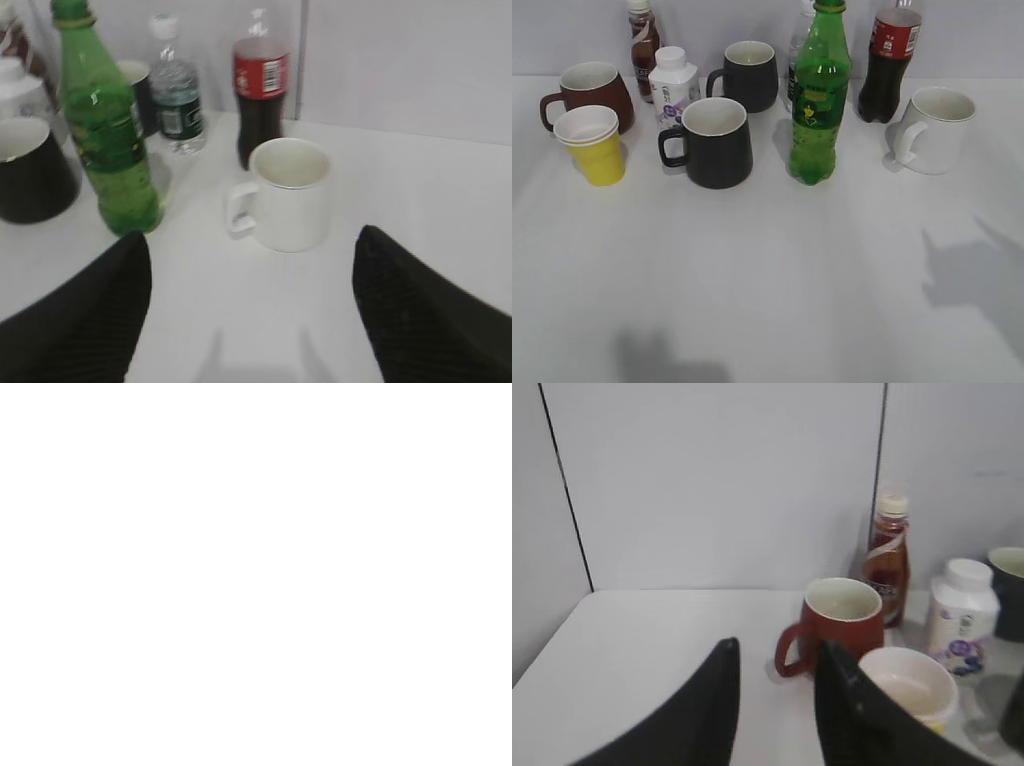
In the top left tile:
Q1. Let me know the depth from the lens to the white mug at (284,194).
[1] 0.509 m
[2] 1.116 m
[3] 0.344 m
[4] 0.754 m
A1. [3]

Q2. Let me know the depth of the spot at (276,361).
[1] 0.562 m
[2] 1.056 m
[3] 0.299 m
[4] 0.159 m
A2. [3]

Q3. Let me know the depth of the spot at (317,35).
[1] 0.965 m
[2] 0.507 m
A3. [2]

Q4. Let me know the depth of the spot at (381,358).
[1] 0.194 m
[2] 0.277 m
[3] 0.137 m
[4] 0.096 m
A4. [4]

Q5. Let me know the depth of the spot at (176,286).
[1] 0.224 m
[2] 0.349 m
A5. [2]

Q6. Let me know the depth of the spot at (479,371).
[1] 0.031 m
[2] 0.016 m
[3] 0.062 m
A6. [3]

